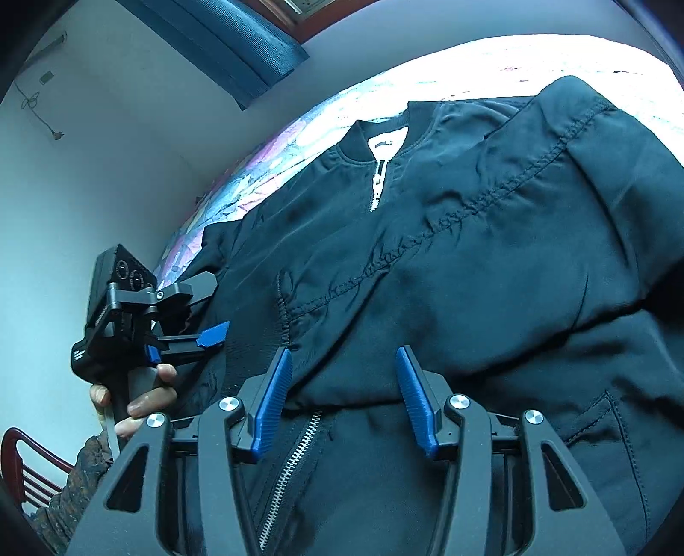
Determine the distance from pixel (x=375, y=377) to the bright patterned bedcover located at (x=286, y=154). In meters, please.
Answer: That's roughly 0.491 meters.
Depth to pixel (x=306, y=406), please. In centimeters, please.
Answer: I'd estimate 13.5 centimeters.
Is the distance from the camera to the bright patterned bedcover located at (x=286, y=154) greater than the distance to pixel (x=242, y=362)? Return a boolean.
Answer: true
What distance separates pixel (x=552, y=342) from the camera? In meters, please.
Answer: Close to 0.080 meters.
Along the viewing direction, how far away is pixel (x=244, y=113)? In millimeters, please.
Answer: Around 780 millimeters.
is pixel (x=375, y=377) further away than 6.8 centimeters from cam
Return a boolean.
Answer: true
